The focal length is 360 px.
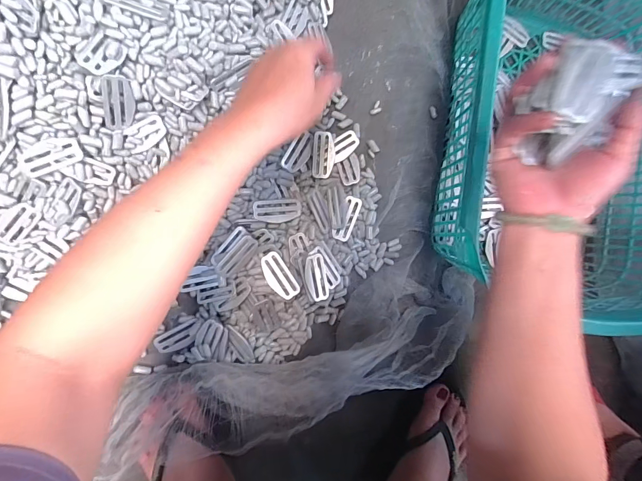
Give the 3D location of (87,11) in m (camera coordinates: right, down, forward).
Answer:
(-0.225, -0.220, 0.340)

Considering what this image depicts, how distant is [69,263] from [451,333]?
41.8 cm

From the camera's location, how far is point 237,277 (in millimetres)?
445

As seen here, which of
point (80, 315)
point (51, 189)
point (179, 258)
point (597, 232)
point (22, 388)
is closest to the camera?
point (22, 388)

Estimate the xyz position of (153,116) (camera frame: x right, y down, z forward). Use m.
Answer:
(-0.182, -0.135, 0.386)

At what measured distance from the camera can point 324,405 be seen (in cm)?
42.9

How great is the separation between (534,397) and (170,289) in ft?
0.87

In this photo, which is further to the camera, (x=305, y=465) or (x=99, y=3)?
(x=305, y=465)

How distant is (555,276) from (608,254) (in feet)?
1.18

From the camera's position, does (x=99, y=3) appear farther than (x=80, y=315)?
Yes

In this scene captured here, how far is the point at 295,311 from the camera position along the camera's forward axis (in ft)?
1.55

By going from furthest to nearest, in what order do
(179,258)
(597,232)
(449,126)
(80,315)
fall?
(597,232) → (449,126) → (179,258) → (80,315)

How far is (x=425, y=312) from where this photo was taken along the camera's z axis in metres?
0.49

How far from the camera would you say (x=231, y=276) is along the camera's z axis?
44.0cm

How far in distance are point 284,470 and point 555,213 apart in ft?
1.58

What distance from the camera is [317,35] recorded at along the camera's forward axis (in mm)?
460

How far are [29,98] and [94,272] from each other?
0.25 meters

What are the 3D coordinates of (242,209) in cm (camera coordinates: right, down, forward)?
(-9.9, -3.9, 44.9)

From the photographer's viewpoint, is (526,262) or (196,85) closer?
(526,262)

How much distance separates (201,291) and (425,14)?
476mm

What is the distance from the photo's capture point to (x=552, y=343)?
0.25 meters

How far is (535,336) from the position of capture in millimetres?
257

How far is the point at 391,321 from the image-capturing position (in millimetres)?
467
